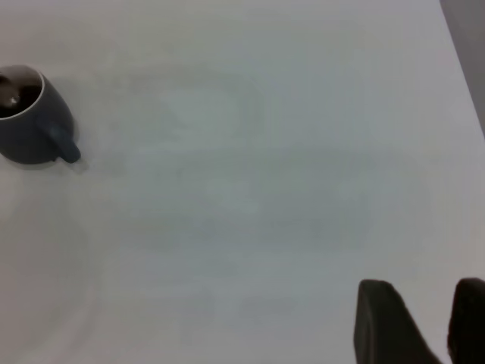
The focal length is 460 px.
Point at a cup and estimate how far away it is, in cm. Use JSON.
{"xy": [34, 122], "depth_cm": 49.7}
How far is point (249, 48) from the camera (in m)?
0.66
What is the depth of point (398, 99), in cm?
61.6
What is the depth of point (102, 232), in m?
0.51
